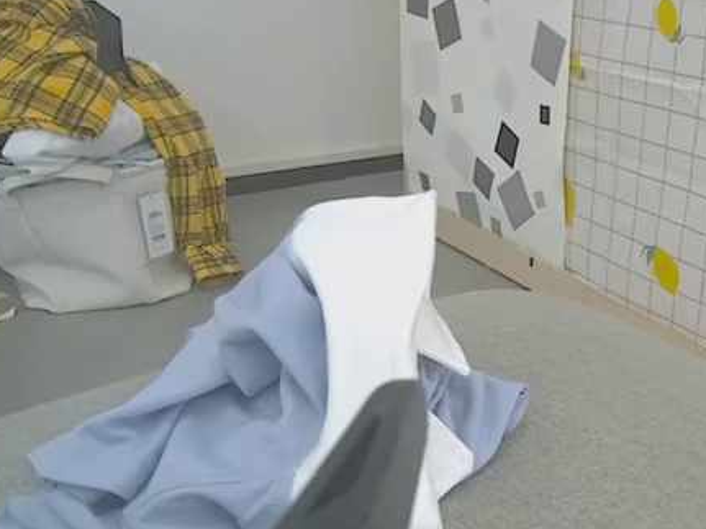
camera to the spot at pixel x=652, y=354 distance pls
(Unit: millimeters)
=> 505 mm.
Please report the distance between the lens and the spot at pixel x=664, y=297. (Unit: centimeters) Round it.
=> 114 cm.
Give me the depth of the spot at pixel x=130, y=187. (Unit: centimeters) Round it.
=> 145 cm.
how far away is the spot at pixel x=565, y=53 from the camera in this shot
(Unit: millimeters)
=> 1228 mm.
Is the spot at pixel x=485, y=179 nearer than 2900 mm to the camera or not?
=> Yes.
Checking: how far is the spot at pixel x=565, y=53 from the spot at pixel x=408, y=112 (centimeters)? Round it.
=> 52 cm.
